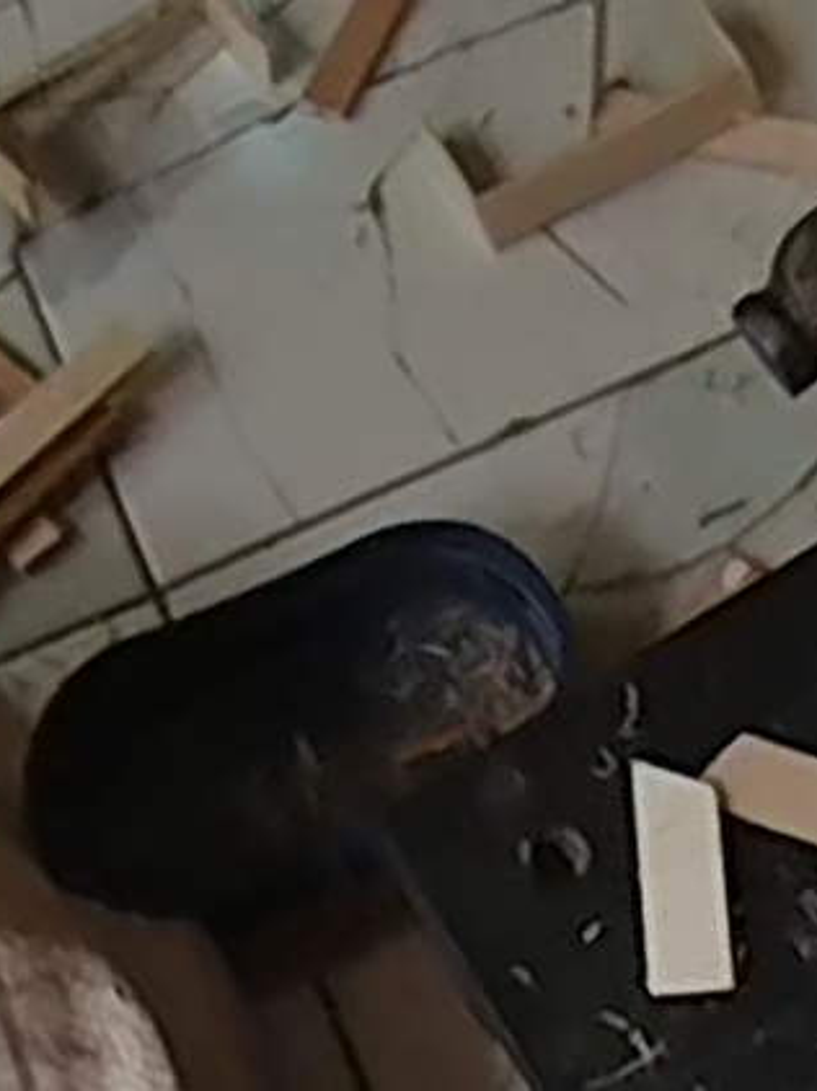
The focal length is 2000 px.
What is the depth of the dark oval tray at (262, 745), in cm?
59.2
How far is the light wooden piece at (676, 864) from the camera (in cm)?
44.8
